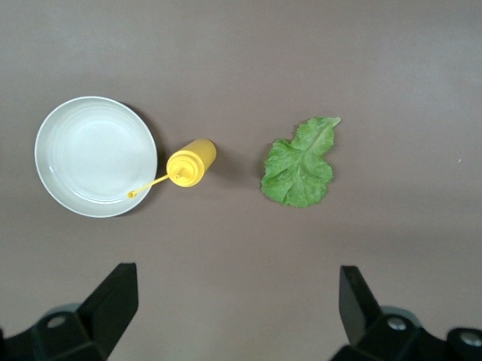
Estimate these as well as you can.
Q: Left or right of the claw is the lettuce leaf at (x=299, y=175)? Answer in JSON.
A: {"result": "right"}
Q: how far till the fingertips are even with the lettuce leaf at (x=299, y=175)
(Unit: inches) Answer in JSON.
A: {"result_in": 16}
